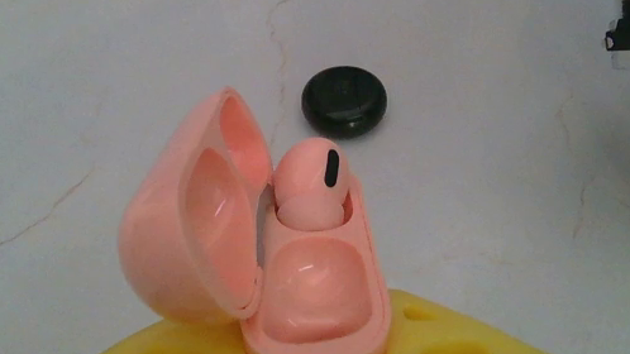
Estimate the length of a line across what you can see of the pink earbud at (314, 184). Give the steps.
True span ~ 1.4 cm
Edges: (275, 184), (348, 184)
Span in pixels = 348 - 275 = 73 px
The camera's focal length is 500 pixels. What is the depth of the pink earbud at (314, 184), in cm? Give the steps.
Depth = focal length * true span / span in pixels = 500 * 1.4 / 73 = 9.6 cm
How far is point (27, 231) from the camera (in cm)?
25.3
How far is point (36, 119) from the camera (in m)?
0.31
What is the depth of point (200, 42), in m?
0.35
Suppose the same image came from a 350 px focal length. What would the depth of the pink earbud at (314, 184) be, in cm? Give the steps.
Depth = focal length * true span / span in pixels = 350 * 1.4 / 73 = 6.7 cm
